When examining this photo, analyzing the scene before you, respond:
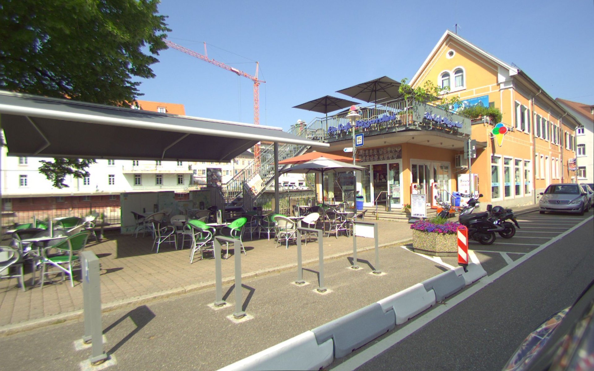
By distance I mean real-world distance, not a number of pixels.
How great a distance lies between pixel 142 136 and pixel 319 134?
40.2 feet

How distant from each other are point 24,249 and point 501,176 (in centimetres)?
2147

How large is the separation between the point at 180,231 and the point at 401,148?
10.2m

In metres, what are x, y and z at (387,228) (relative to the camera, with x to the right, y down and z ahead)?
(3.38, 1.59, 11.00)

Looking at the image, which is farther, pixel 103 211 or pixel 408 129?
pixel 408 129

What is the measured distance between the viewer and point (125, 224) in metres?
10.3

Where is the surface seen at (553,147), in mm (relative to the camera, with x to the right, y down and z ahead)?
(23293, -2922, 27503)

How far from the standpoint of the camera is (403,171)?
14.0 m

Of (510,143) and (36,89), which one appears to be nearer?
(36,89)

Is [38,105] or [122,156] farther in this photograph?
[122,156]

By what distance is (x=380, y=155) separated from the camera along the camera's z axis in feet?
48.7

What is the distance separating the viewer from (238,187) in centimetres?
1462

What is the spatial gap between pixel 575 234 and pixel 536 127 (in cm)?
1966

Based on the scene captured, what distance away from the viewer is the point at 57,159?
37.0ft

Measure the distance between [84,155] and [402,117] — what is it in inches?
475

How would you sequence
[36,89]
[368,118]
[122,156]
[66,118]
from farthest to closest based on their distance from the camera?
[368,118] > [122,156] > [36,89] > [66,118]

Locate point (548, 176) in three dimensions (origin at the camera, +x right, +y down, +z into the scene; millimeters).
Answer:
(21649, -489, 26070)

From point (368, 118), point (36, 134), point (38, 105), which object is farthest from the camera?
point (368, 118)

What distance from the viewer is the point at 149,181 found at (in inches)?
2211

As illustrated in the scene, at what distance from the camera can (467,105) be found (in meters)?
17.8

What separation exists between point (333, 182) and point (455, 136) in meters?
6.68

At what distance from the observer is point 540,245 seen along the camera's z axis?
7520 millimetres

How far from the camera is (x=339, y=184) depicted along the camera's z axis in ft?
54.6
